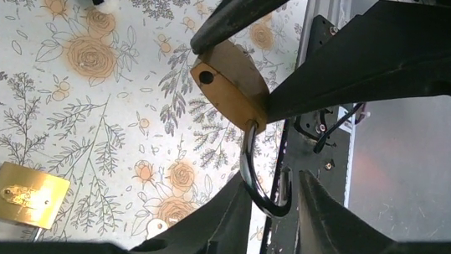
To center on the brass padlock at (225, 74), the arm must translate left.
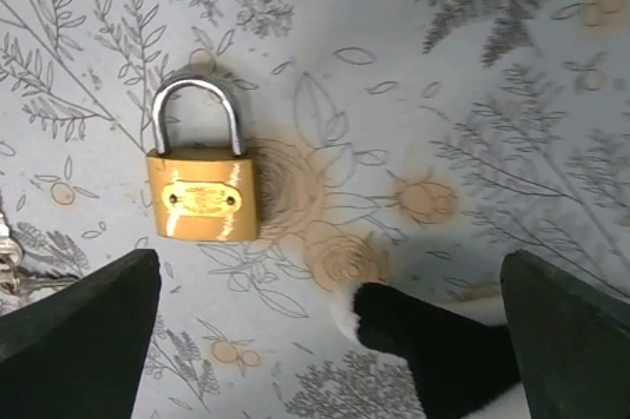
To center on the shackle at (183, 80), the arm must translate left.
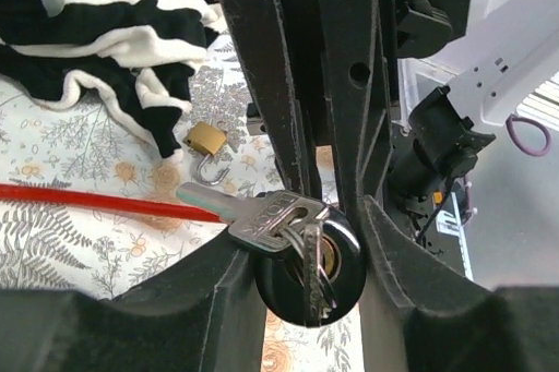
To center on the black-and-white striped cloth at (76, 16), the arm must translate left.
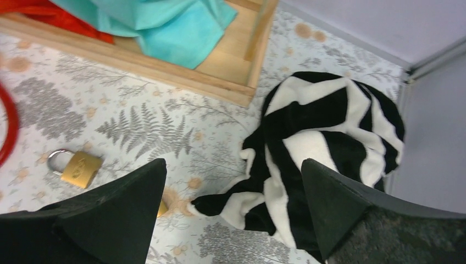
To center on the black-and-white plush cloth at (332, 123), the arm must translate right.
